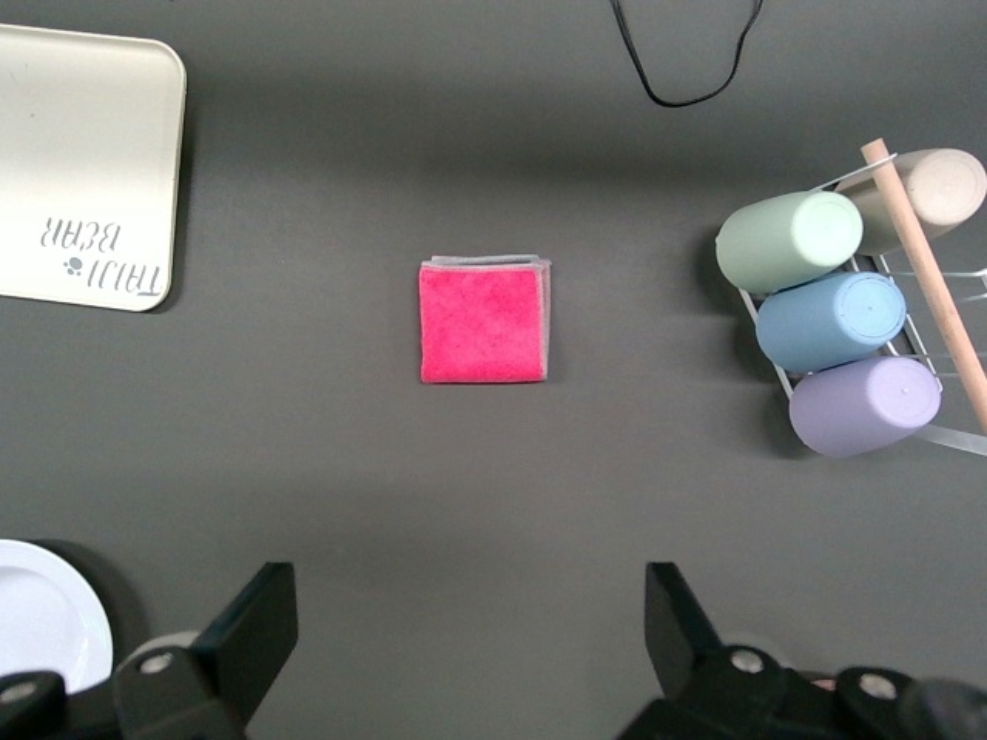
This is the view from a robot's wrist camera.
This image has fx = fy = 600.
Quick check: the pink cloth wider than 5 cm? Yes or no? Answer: Yes.
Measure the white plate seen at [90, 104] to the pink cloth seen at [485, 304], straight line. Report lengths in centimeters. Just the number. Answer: 44.9
